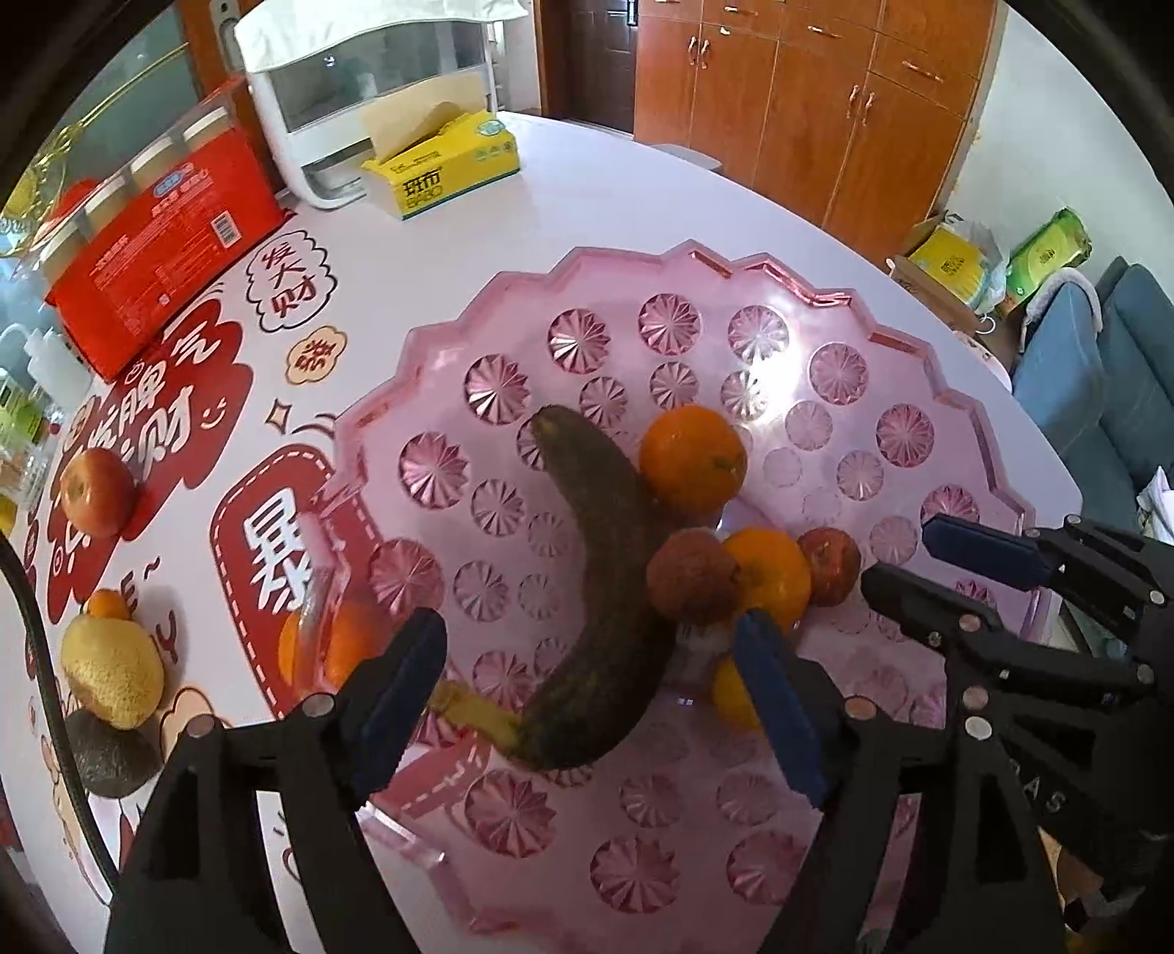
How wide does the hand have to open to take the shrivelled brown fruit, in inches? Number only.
1.1
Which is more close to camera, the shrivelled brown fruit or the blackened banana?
shrivelled brown fruit
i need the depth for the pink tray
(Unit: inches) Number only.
7.5
